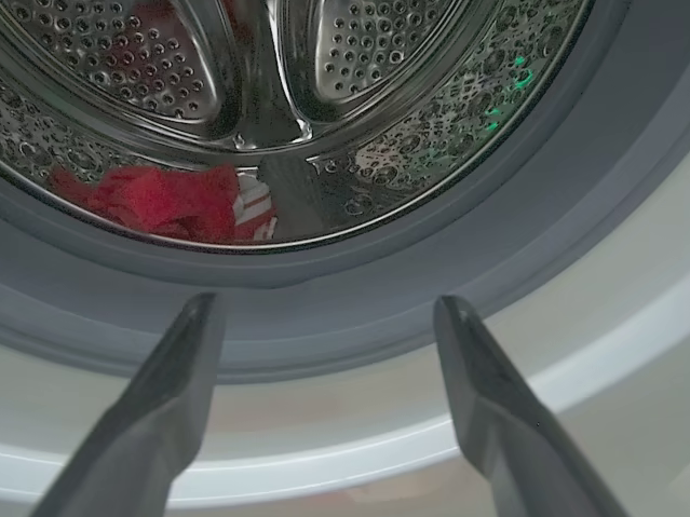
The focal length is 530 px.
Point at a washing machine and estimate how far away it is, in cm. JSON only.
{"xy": [590, 80], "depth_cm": 19.6}
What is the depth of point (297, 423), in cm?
25.7
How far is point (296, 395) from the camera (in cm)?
24.3
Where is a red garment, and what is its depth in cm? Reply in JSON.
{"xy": [162, 202], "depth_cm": 24.9}
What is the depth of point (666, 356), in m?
0.245
